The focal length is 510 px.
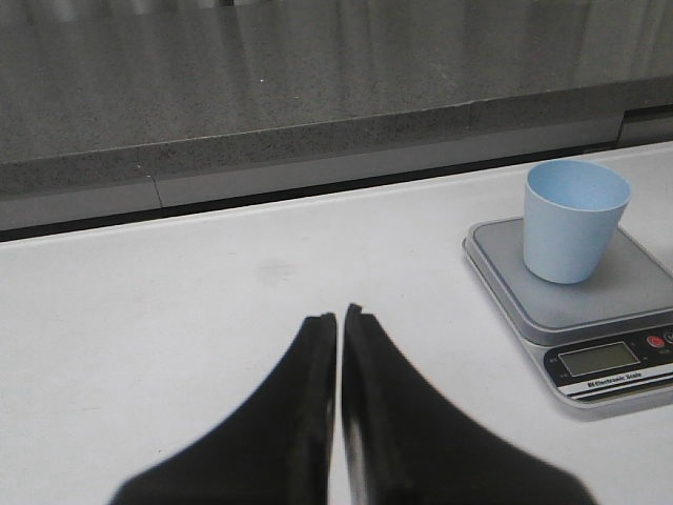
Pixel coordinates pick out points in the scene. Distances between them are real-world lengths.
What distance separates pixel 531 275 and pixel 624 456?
5.85 inches

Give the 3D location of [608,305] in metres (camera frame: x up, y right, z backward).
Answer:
(-0.060, 0.213, -0.409)

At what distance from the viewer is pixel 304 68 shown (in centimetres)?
72.1

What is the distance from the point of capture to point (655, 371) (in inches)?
14.78

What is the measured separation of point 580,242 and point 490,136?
0.28 meters

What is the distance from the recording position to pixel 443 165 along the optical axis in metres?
0.65

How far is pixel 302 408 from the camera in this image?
0.245 feet

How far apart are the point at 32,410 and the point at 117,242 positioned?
0.699 ft

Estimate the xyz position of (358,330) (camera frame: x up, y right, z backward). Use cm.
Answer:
(-2.1, 0.4, -10.5)

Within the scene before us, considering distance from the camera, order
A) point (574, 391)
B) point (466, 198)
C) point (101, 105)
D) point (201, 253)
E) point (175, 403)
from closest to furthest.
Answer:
point (574, 391) < point (175, 403) < point (201, 253) < point (466, 198) < point (101, 105)

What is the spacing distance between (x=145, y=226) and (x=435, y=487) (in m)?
0.59

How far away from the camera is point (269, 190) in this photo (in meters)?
0.62

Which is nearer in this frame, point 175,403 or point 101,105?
point 175,403

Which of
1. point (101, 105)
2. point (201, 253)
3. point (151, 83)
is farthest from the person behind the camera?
point (151, 83)

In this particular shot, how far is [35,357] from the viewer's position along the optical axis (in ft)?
1.46

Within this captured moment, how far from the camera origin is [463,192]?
24.48 inches

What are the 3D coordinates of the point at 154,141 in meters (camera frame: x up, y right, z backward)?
(0.095, -0.198, -0.559)

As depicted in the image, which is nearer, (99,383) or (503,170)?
(99,383)

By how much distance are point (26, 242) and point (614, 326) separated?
591mm

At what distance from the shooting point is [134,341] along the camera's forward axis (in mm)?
453

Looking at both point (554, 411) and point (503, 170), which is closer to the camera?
point (554, 411)

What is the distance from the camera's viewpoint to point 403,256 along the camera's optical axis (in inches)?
20.86

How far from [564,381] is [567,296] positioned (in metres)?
0.07
